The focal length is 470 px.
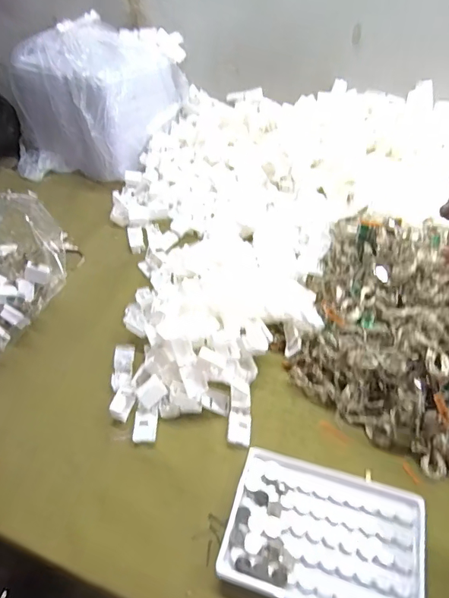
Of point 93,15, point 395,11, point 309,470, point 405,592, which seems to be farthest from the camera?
point 93,15

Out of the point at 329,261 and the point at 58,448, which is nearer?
the point at 58,448

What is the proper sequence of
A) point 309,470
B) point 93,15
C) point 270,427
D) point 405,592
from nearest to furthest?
point 405,592 < point 309,470 < point 270,427 < point 93,15

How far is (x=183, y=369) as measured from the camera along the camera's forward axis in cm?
41.4

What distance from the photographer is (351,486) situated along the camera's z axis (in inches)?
14.48

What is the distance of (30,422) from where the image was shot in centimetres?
41.7

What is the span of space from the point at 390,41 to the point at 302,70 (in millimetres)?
121

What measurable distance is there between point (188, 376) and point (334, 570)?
0.178 metres

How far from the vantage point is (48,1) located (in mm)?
761

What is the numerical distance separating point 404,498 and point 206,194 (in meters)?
0.456

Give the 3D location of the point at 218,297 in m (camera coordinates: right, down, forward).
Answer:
(-0.006, -0.002, 0.464)

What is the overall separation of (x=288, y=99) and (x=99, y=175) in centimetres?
31.9

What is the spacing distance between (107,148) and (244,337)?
1.218ft

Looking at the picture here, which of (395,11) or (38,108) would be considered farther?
(38,108)

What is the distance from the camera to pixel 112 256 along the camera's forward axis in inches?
23.49

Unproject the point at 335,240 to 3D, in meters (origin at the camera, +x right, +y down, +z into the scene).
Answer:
(0.125, -0.066, 0.543)

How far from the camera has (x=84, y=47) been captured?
637 millimetres

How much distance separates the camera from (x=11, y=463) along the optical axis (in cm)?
38.7

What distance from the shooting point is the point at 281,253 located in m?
0.562

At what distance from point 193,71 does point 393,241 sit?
1.444 ft

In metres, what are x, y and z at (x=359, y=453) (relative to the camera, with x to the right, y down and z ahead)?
(0.112, 0.128, 0.403)

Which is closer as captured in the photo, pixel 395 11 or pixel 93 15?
pixel 395 11

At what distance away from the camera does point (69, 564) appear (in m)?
0.334
